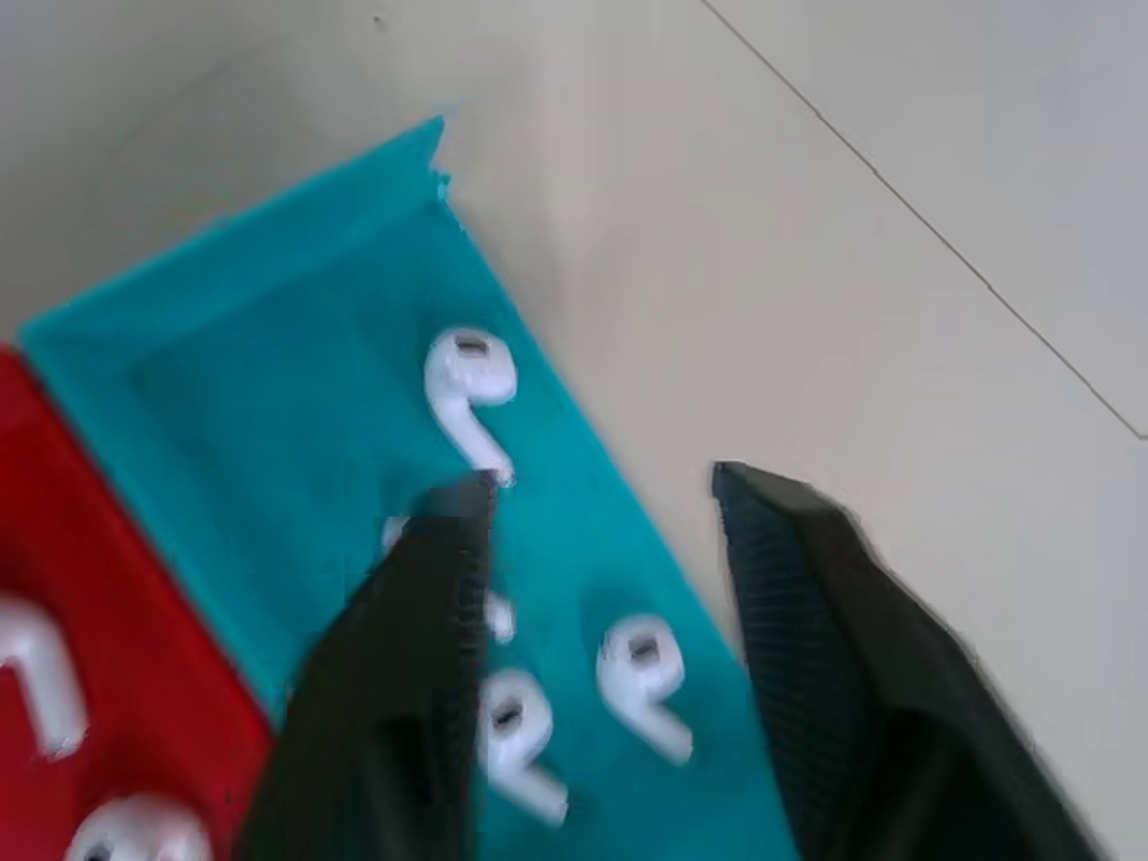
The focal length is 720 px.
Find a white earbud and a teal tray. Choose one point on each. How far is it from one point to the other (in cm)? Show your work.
White earbud: at (639, 659), depth ≈ 16.9 cm
Teal tray: at (189, 390), depth ≈ 15.5 cm
Difference in the image plane ≈ 11.8 cm
Depth difference = 16.9 − 15.5 = 1.4 cm
Straight-line distance = √(difference in the image plane² + depth difference²) = √(11.8² + 1.4²) = 11.9 cm
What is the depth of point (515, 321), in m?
0.17
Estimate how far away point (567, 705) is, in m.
0.17
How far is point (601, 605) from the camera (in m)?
0.17
